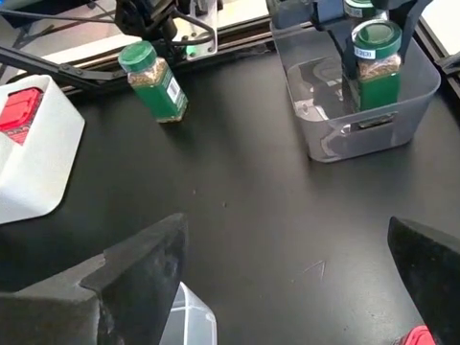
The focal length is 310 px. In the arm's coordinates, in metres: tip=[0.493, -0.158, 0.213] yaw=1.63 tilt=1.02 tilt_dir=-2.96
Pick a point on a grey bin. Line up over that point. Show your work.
Grey bin: pixel (347, 133)
Spot straight below the gripper: (319, 333)
Error right in the image ≈ 0.050 m
Error up in the image ≈ 0.166 m
Image right, in the arm's axes = (cos(yaw), sin(yaw)) = (cos(1.63), sin(1.63)) = (-0.059, 0.998)
Image up, in the arm's axes = (-sin(yaw), cos(yaw)) = (-0.998, -0.059)
Move = error right × image right + error up × image up = 0.050 × (-0.059, 0.998) + 0.166 × (-0.998, -0.059) = (-0.169, 0.040) m
Target = tip + move = (0.493, -0.158) + (-0.169, 0.040) = (0.324, -0.118) m
Length of the move = √((-0.169)² + 0.040²) = 0.174 m
Already lined up (within 0.02 m)? 0.174 ≥ 0.02, so no
